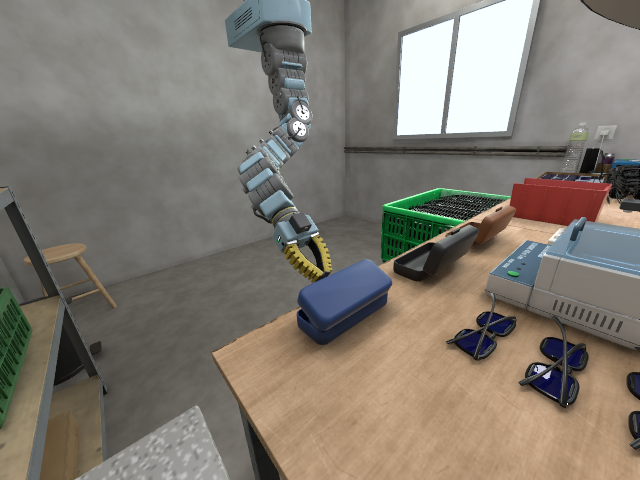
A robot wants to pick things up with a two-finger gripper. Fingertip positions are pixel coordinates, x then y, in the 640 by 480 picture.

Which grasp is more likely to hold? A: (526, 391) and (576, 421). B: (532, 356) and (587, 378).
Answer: B

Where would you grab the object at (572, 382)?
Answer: [[545, 358], [575, 372]]

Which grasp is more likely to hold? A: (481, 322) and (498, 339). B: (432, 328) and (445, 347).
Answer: A

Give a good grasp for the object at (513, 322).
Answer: [[477, 325], [497, 339]]

